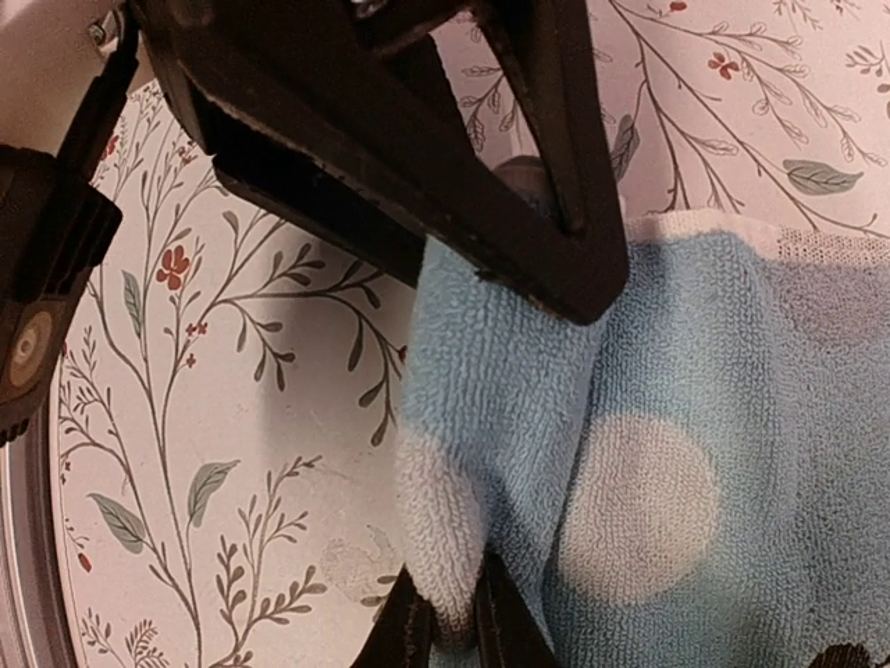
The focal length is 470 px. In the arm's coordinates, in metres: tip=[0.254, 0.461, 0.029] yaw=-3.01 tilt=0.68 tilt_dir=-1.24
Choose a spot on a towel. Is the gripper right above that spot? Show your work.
Towel: pixel (669, 465)
Spot straight below the gripper: (453, 573)
Gap right in the image ≈ 0.050 m
Gap up in the image ≈ 0.021 m
Image right, in the arm's axes = (cos(yaw), sin(yaw)) = (cos(-3.01), sin(-3.01)) = (-0.991, -0.131)
Image up, in the arm's axes = (-sin(yaw), cos(yaw)) = (0.131, -0.991)
Move = gap right * image right + gap up * image up = 0.050 * (-0.991, -0.131) + 0.021 * (0.131, -0.991) = (-0.047, -0.027) m
New position = tip + move = (0.254, 0.461) + (-0.047, -0.027) = (0.207, 0.434) m
Length of the move = sqrt((-0.047)^2 + (-0.027)^2) = 0.054 m
Lined up (within 0.02 m)? 0.054 >= 0.02, so no
